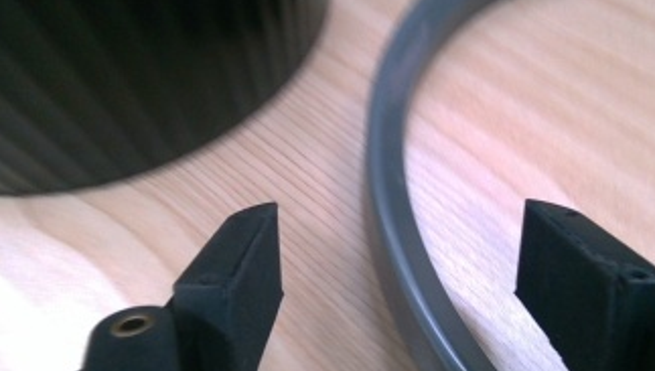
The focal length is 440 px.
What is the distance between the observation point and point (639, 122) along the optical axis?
0.495ft

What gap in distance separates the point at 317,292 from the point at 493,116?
3.53 inches

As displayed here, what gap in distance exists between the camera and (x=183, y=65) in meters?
0.127

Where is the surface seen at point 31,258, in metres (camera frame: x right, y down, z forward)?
(-0.090, 0.023, 0.141)

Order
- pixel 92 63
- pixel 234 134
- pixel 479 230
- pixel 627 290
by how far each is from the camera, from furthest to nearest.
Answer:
1. pixel 234 134
2. pixel 479 230
3. pixel 92 63
4. pixel 627 290

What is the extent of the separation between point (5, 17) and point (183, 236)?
0.070m

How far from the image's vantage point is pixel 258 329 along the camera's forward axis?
0.257ft

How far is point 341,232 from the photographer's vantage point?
138mm

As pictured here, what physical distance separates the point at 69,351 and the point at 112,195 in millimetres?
50

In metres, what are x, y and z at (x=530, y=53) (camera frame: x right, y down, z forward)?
(0.082, -0.053, 0.172)

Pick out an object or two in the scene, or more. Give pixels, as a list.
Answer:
- grey ring (396, 250)

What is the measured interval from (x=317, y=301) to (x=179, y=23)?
0.274 ft

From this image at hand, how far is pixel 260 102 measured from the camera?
161 mm

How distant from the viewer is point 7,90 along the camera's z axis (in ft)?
0.367

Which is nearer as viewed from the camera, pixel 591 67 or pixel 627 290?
pixel 627 290

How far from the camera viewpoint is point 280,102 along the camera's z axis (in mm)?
167

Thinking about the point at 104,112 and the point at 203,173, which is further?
the point at 203,173

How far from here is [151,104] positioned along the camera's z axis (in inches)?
5.15
